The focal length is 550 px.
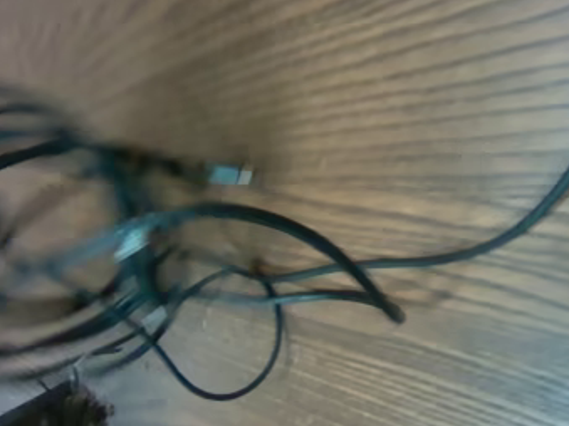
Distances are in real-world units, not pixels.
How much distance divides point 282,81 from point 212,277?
135 mm

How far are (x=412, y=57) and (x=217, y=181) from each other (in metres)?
0.151

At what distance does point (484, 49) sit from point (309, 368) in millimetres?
191

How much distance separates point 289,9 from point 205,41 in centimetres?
6.9

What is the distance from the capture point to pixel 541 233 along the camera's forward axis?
20.3cm

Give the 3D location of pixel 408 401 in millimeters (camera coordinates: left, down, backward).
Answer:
(-61, 92, -260)

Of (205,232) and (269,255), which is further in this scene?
(205,232)

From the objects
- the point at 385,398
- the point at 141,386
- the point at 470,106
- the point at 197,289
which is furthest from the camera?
the point at 141,386

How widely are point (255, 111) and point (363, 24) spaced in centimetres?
8.4

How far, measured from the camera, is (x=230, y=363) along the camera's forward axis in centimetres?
35.4

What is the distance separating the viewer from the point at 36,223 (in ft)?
1.731

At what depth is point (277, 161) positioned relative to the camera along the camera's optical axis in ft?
0.993

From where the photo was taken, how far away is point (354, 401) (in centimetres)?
28.4

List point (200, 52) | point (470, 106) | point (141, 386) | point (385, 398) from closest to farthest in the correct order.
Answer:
point (470, 106), point (385, 398), point (200, 52), point (141, 386)

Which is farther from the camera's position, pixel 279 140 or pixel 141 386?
pixel 141 386

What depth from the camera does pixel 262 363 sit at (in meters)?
0.333

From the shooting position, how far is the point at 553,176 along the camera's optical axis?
0.198 m

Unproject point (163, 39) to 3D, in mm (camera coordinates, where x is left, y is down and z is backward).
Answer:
(74, -110, -362)

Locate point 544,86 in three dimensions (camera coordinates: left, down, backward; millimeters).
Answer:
(-99, -49, -196)

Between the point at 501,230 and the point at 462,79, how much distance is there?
0.215ft

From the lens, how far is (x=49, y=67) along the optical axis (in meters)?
0.475

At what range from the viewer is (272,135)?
30.3 centimetres

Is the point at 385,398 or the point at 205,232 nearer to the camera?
the point at 385,398
